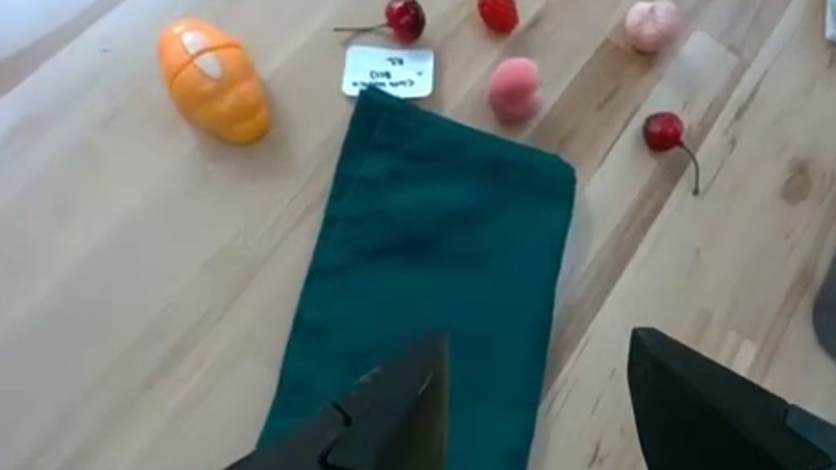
If tape were laid horizontally from the left edge of the picture, which would it reach using less tape, the toy or the small white card near <392, 68>?
=> the toy
If I want a cropped picture showing the toy without the small white card near <392, 68>, should I cut from the right or left side?
=> right
